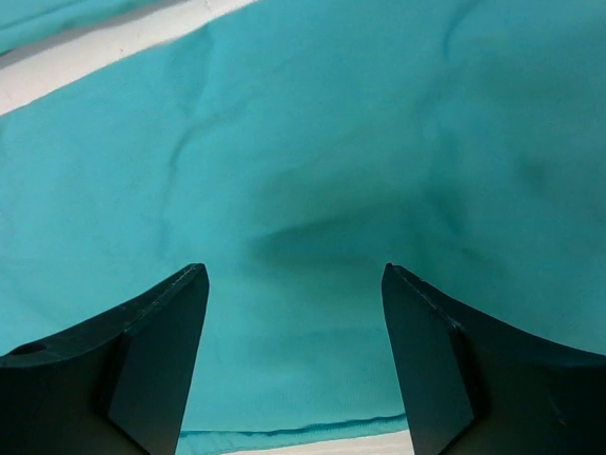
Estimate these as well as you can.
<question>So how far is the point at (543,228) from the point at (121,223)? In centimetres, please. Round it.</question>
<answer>17 centimetres</answer>
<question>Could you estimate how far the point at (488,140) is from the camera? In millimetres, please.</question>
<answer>139 millimetres</answer>
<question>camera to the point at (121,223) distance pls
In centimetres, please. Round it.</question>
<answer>19 centimetres</answer>
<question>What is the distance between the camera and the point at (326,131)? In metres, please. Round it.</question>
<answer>0.15 metres</answer>
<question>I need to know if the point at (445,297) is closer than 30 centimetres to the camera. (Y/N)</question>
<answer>Y</answer>
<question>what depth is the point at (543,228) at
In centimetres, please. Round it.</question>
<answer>14 centimetres</answer>
